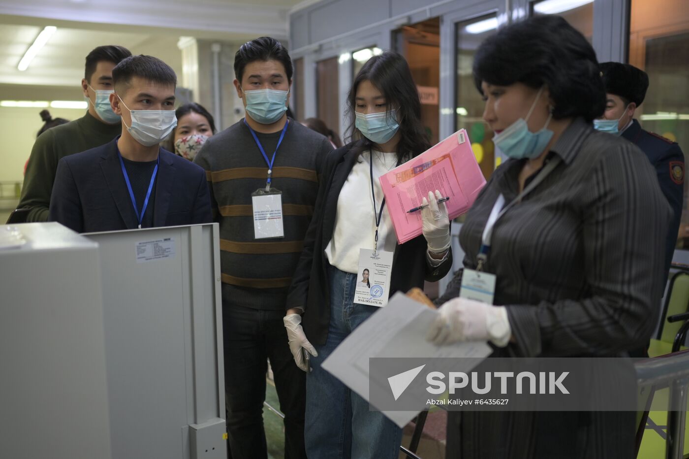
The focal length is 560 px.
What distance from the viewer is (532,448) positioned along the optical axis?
1.19 m

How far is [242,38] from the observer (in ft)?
23.8

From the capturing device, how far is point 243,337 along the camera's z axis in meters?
2.09

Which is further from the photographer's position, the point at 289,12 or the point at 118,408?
the point at 289,12

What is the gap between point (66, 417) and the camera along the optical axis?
1028 millimetres

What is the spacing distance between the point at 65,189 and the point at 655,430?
2090 mm

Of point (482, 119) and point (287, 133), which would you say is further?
point (482, 119)

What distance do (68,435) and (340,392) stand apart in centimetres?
95

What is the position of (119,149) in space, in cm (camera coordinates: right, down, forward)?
(-73, -26, 183)

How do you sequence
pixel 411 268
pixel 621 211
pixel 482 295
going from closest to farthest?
pixel 621 211
pixel 482 295
pixel 411 268

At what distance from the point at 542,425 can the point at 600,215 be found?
0.48 metres

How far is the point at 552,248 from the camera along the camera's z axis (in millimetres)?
1066

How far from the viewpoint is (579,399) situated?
1.17m

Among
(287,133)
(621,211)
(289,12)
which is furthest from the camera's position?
(289,12)

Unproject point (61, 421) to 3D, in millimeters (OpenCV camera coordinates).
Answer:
(-517, 351, 1026)

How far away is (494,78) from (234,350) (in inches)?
55.2

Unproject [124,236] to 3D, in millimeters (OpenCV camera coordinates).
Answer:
(-502, 16, 1286)

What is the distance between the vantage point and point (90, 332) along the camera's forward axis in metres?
1.02

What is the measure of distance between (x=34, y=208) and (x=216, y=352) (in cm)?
109

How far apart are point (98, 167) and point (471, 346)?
128 centimetres

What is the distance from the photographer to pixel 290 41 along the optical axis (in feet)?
23.2

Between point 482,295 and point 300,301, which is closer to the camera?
point 482,295

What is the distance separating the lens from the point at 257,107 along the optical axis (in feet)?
6.89
